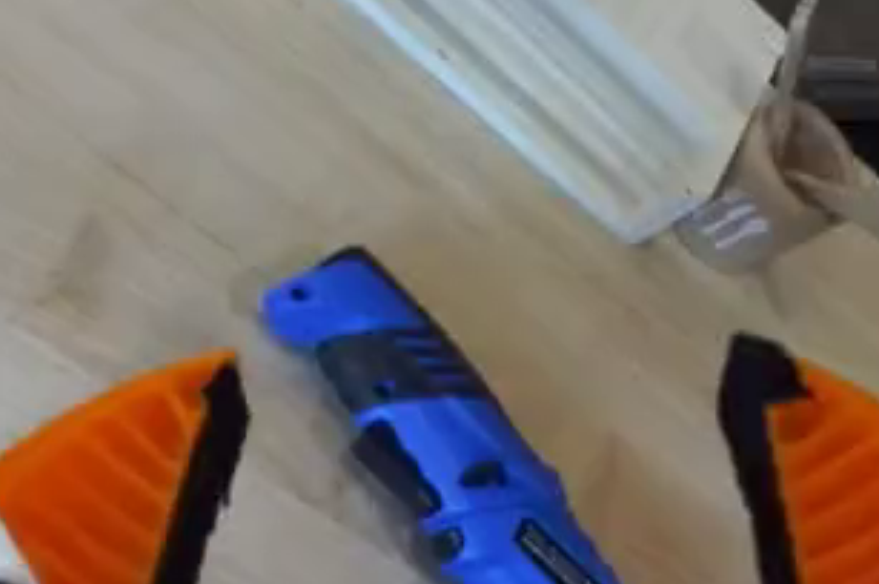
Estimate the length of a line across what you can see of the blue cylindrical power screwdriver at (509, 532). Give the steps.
Actual span ≈ 4.7 cm
Endpoints: (449, 577), (562, 493)
Apparent span = sqrt((562 - 449)^2 + (577 - 493)^2) = 141 px
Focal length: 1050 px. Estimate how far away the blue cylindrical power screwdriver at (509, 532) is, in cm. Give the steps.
Distance from the camera = focal length * actual span / apparent span = 1050 * 4.7 / 141 = 35.0 cm
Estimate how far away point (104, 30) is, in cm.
37.7
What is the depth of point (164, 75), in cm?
38.3
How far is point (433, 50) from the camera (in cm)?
43.6
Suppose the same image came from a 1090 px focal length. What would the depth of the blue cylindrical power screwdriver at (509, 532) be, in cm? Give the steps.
Distance from the camera = focal length * actual span / apparent span = 1090 * 4.7 / 141 = 36.3 cm
